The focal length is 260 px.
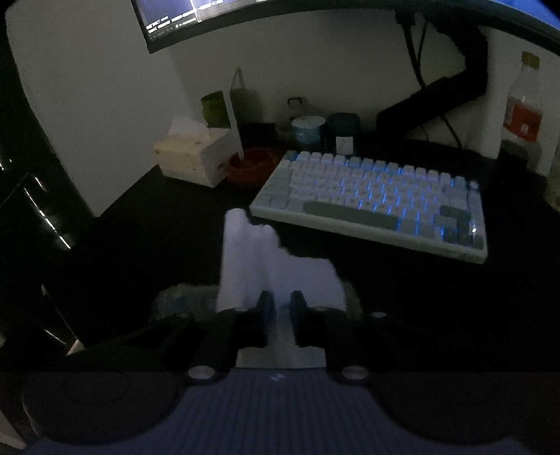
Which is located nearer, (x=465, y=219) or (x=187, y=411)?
(x=187, y=411)

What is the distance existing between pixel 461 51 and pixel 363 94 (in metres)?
0.226

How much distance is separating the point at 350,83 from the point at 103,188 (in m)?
1.015

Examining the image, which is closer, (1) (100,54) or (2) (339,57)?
(2) (339,57)

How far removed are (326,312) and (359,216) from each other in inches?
9.34

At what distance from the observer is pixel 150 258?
34.3 cm

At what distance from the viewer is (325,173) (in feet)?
1.198

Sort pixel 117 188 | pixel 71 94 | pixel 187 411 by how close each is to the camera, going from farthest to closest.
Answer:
pixel 117 188 > pixel 71 94 > pixel 187 411

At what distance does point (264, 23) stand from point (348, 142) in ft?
1.032

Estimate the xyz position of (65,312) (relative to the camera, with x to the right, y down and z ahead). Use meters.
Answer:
(-0.327, 0.123, 0.295)

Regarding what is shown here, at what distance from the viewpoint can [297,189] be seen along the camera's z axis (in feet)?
1.155

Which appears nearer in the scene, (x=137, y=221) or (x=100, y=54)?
(x=137, y=221)

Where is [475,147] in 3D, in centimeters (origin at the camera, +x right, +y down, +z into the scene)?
(40.2, -17.2, 40.4)

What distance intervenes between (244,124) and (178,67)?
251 millimetres

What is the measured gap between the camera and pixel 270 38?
44.1 cm

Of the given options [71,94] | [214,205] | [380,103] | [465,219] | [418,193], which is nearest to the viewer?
[465,219]

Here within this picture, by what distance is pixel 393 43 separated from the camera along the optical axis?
0.351m

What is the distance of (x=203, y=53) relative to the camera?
51.3 cm

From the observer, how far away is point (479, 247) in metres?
0.243

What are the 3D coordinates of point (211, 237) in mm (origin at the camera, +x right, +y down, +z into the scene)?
(-89, 7, 352)

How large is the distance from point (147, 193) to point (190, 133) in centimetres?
14.5

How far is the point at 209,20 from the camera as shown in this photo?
0.228 m

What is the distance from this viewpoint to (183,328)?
0.074 metres
